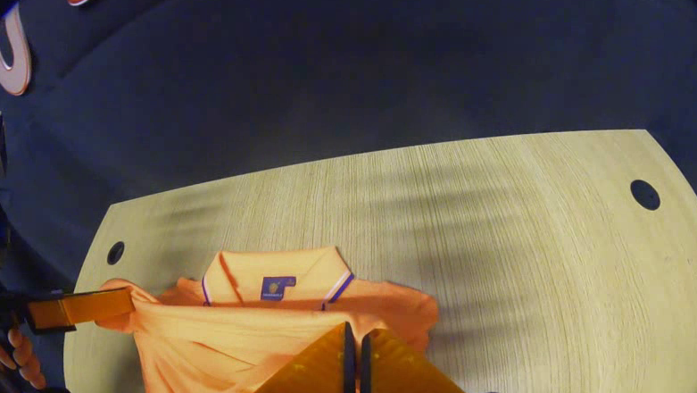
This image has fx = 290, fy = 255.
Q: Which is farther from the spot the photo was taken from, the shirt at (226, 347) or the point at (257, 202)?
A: The point at (257, 202) is deeper.
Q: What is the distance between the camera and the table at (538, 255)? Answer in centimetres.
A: The camera is 23.0cm from the table at (538, 255).
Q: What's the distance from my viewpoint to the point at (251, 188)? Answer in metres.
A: Approximately 0.403m.
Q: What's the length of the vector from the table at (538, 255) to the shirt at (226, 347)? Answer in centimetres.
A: Straight line: 30.8cm.
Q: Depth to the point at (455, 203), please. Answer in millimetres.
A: About 300mm.
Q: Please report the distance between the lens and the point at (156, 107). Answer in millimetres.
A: I'd say 282mm.
